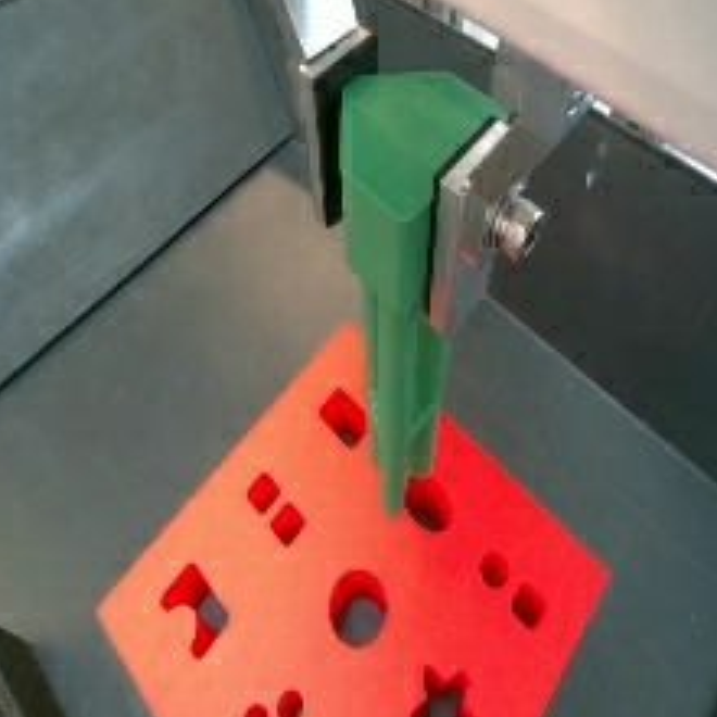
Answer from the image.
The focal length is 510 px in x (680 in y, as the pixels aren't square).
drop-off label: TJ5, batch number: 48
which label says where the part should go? the part should go to TJ5.
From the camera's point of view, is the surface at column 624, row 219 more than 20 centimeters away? yes
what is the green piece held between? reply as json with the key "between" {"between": "two metal gripper jaws"}
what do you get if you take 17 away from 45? 45 minus 17 is 28.
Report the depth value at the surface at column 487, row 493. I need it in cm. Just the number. 34.1
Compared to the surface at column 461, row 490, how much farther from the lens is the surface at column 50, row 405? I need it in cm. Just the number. 10.5
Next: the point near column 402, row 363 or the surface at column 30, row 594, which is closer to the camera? point near column 402, row 363
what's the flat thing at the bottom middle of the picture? a red board with holes
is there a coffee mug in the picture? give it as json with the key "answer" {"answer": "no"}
